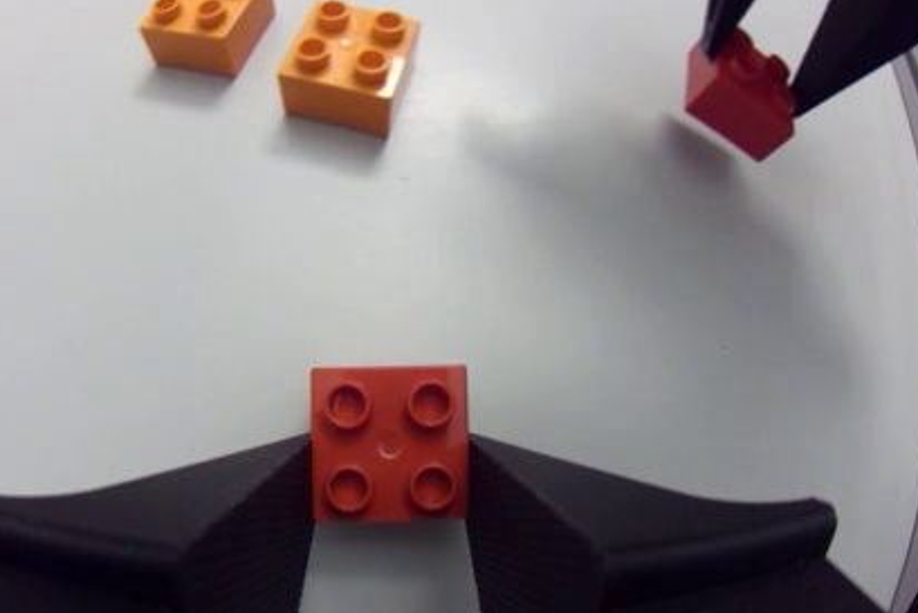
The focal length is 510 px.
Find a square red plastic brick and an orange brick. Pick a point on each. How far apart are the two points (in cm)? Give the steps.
Square red plastic brick: at (389, 412), depth ≈ 9.5 cm
Orange brick: at (349, 57), depth ≈ 12.2 cm
Gap across the image ≈ 8.6 cm
Depth gap = 12.2 - 9.5 = 2.7 cm
Straight-line distance = sqrt(gap across the image^2 + depth gap^2) = sqrt(8.6^2 + 2.7^2) = 9.0 cm
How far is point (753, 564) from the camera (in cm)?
3.7
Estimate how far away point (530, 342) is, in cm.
12.6
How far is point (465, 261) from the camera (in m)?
0.130
